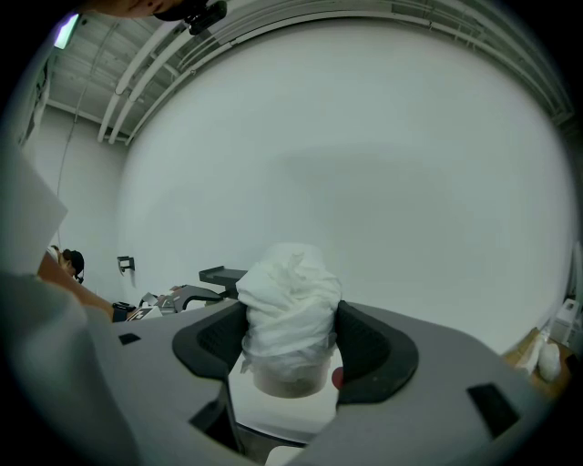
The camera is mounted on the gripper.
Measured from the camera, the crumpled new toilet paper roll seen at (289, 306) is 0.089m away.
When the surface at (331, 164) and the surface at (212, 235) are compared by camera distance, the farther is the surface at (212, 235).
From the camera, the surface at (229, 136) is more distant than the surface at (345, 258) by 0.108m.
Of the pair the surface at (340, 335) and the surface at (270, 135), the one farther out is the surface at (270, 135).
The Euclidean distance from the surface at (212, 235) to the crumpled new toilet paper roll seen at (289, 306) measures 0.377m.
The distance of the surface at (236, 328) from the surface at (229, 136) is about 0.528m.
